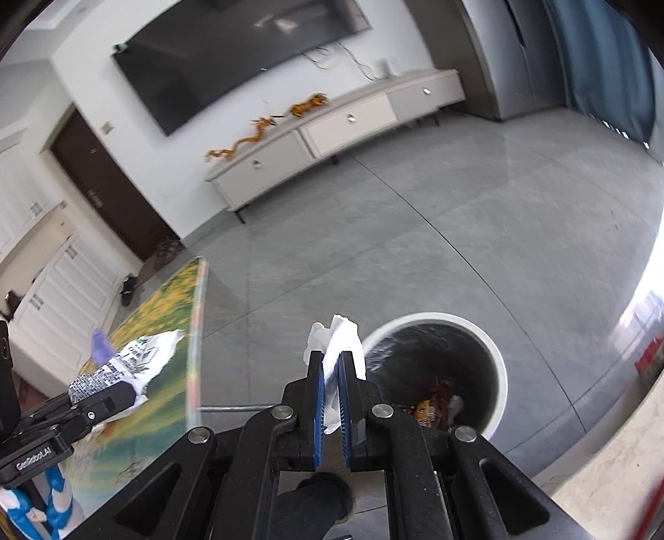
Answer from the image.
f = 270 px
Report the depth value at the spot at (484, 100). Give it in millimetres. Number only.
1295
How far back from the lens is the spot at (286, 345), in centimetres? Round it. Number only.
84
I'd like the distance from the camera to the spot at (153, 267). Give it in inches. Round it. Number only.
87
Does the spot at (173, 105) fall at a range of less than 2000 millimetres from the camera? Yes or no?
Yes.
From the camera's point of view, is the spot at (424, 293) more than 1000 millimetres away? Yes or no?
No.
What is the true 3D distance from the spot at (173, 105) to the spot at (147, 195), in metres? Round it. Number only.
0.74
